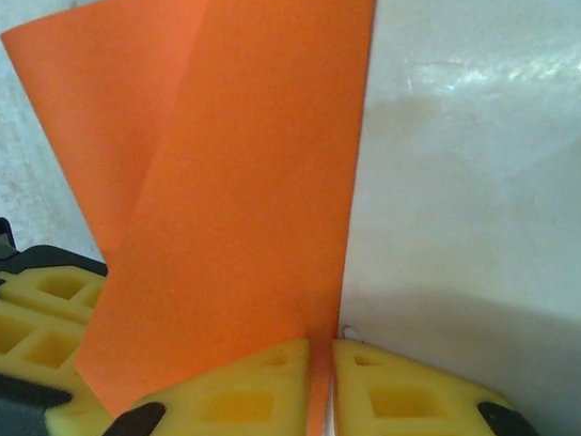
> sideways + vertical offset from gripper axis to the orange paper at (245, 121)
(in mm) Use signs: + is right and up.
(-15, 50)
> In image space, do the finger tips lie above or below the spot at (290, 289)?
below
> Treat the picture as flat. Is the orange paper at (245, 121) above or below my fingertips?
above
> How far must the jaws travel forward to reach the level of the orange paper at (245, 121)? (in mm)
13
